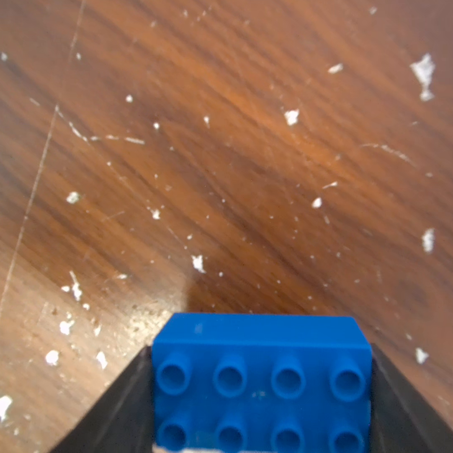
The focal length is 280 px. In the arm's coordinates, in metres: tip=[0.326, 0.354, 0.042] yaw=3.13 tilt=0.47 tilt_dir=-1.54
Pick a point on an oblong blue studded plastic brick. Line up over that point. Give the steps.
Oblong blue studded plastic brick: pixel (262, 367)
Where the gripper would land: (253, 364)
Offset right in the image ≈ 0.003 m
Offset up in the image ≈ 0.010 m
Image right, in the arm's axes = (cos(yaw), sin(yaw)) = (cos(3.13), sin(3.13)) = (-1.000, 0.012)
Image up, in the arm's axes = (-sin(yaw), cos(yaw)) = (-0.012, -1.000)
Move = offset right * image right + offset up * image up = 0.003 * (-1.000, 0.012) + 0.010 * (-0.012, -1.000) = (-0.003, -0.010) m
Target = tip + move = (0.326, 0.354) + (-0.003, -0.010) = (0.323, 0.344) m
Distance to move = sqrt((-0.003)^2 + (-0.010)^2) = 0.010 m
Lined up to begin with (within 0.02 m)? 0.010 < 0.02, so yes
